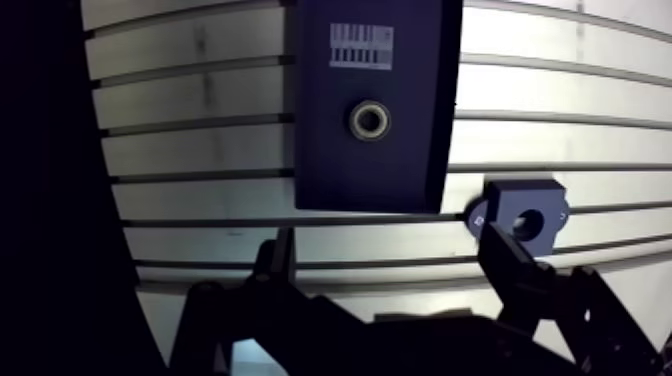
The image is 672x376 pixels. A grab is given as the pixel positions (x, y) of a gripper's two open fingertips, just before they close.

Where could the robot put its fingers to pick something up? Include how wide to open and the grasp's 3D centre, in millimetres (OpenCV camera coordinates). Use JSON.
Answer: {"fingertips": [[338, 134], [400, 107]], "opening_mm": 57, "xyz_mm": [40, -59, 312]}

